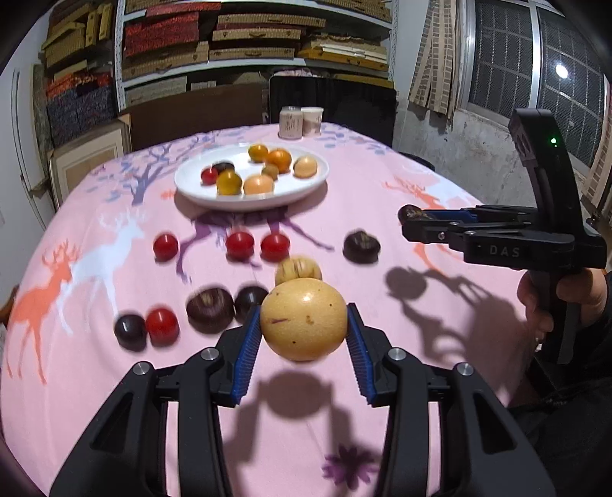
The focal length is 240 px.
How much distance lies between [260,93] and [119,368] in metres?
1.513

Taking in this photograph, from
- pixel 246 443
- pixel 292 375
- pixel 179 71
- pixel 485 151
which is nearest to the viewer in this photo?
pixel 246 443

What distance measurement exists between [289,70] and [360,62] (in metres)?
0.505

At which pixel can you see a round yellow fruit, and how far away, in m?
(304, 319), 0.099 m

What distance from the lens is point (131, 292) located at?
19.7cm

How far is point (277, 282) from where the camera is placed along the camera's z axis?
0.650ft

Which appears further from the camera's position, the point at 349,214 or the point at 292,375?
the point at 349,214

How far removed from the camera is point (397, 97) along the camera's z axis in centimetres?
148.4

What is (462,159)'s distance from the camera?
1218mm

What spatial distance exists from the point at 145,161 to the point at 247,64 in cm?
107.6

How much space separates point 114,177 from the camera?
1.367 feet

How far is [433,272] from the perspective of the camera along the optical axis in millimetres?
243

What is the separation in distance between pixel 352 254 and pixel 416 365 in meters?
0.190

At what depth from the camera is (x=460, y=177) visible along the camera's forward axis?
1283mm

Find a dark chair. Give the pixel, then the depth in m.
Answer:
[333, 103], 1.316 m

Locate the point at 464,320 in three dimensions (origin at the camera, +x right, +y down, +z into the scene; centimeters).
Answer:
(16.5, 7.0, 19.1)

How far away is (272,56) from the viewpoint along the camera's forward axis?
3.501 feet

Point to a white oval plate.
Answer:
[191,184]

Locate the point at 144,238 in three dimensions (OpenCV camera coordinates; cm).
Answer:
(-21.2, -1.8, 26.5)

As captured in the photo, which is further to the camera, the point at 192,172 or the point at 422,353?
the point at 192,172
